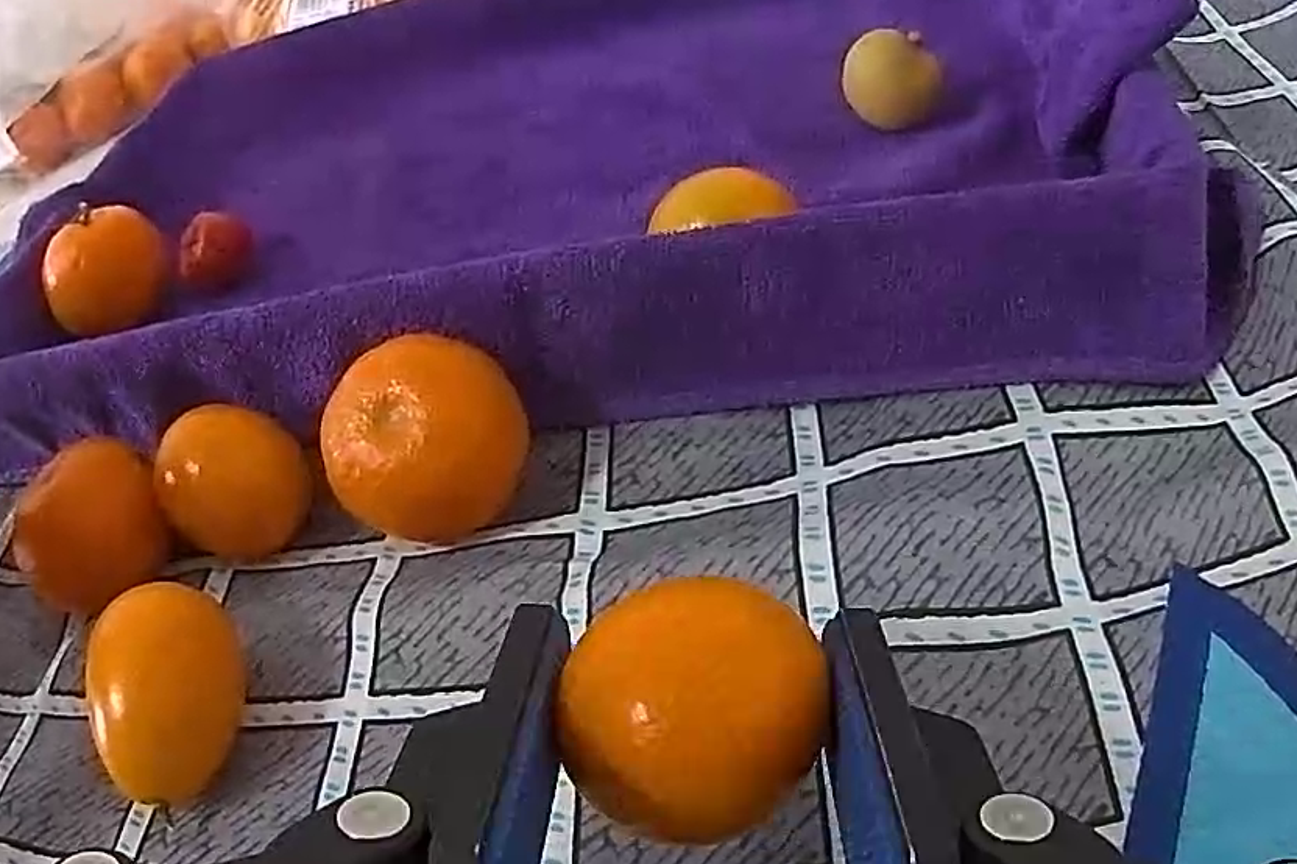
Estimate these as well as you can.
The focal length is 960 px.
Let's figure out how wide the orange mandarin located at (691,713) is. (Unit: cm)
2.9cm
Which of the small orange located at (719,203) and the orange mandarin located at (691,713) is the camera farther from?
The small orange
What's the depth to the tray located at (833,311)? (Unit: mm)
178mm
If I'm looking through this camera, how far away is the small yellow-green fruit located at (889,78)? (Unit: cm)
24.3cm
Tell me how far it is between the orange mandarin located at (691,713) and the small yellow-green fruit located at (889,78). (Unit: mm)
195mm
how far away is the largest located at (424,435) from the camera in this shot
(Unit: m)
0.169m
